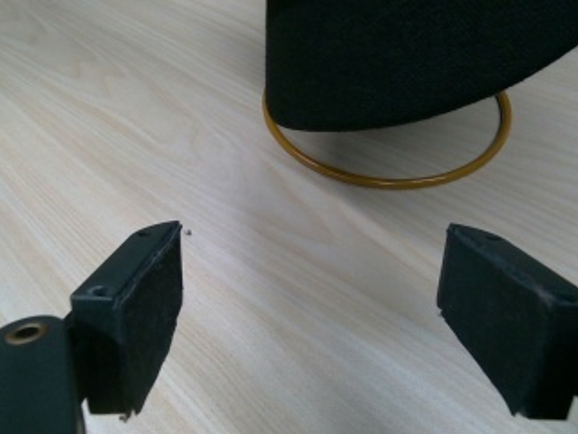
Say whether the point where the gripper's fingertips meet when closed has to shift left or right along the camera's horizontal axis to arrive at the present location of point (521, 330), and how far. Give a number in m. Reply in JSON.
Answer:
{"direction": "right", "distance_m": 0.039}

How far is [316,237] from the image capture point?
20.2 cm

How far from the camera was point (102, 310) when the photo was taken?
2.40 inches

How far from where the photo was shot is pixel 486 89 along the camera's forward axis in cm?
10.8

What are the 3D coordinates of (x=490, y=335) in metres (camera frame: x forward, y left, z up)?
(0.083, -0.042, -0.025)

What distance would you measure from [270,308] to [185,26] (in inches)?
10.72

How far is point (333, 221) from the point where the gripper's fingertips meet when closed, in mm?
97

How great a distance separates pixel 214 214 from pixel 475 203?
0.14 m

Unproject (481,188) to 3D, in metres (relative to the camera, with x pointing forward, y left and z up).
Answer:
(0.219, -0.105, 0.015)

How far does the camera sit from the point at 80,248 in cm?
20.2

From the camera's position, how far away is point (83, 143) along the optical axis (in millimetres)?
250

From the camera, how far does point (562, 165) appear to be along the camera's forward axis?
0.23m

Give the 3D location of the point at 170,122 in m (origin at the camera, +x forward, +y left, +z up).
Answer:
(0.260, 0.079, 0.064)

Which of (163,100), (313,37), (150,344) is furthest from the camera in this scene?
(163,100)

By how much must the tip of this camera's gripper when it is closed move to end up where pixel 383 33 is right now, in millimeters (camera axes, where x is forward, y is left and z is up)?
(6, -24, 61)

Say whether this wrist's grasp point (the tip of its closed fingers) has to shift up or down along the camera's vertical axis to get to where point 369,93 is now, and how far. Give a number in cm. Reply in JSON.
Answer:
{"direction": "up", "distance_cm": 4.5}

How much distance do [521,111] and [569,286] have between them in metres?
0.22

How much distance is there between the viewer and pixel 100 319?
0.201ft

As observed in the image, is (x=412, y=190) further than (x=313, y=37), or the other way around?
(x=412, y=190)

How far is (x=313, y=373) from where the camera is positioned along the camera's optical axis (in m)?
0.16

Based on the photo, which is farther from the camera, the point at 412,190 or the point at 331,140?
the point at 331,140

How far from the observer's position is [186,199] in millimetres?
219

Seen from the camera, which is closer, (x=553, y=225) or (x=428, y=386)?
(x=428, y=386)

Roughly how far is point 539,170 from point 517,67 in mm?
145

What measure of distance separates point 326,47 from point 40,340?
0.385 ft

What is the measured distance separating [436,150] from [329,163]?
64mm

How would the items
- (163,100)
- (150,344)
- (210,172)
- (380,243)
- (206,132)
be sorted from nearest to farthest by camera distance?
(150,344) → (380,243) → (210,172) → (206,132) → (163,100)
